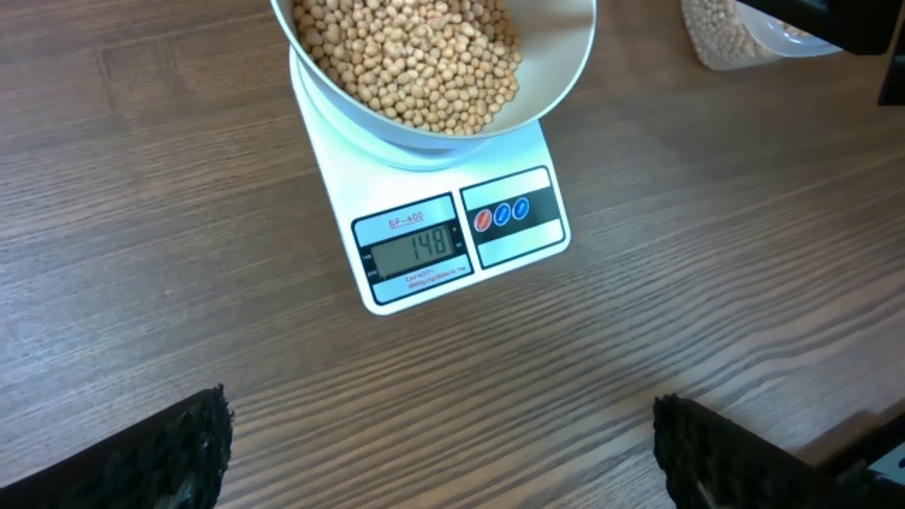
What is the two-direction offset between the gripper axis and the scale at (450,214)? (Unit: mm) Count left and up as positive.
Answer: 3, -35
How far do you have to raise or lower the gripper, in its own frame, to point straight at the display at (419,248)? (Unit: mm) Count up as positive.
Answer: -52
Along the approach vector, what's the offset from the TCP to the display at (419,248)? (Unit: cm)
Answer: 19.3
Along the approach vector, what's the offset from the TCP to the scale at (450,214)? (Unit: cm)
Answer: 20.8
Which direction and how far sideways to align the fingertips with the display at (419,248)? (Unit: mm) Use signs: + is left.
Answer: 22
